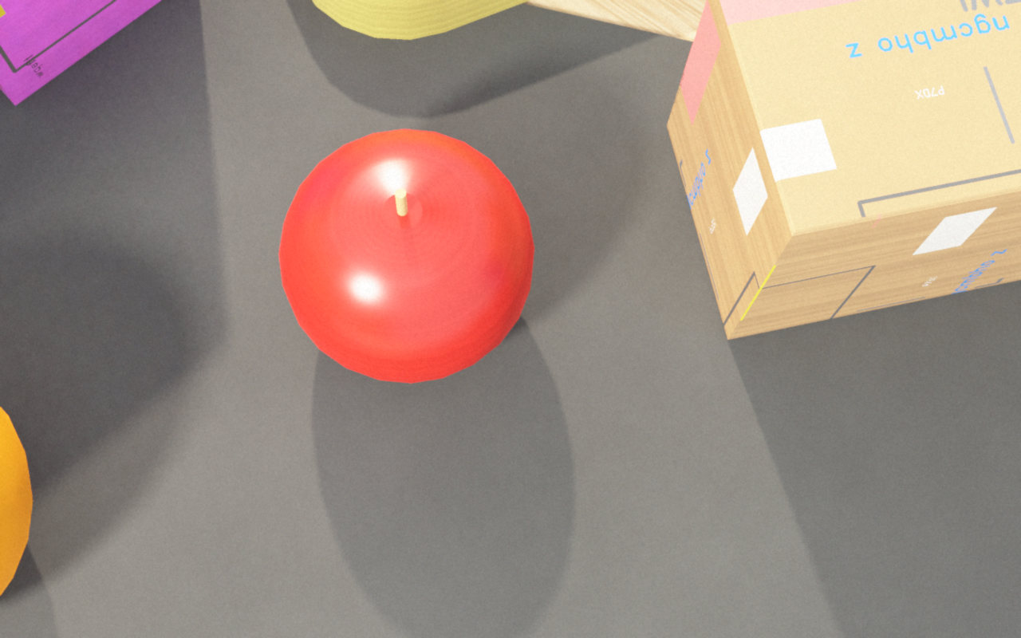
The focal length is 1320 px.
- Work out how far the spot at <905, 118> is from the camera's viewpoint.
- Close to 300 mm.
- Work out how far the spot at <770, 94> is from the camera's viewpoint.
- Close to 301 mm.
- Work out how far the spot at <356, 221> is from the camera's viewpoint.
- Close to 309 mm.
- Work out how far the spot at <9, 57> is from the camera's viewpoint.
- Close to 361 mm.
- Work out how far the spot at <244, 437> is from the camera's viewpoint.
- Close to 351 mm.
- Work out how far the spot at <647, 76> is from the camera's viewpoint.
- Close to 389 mm.
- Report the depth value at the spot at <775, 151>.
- I'd say 297 mm.
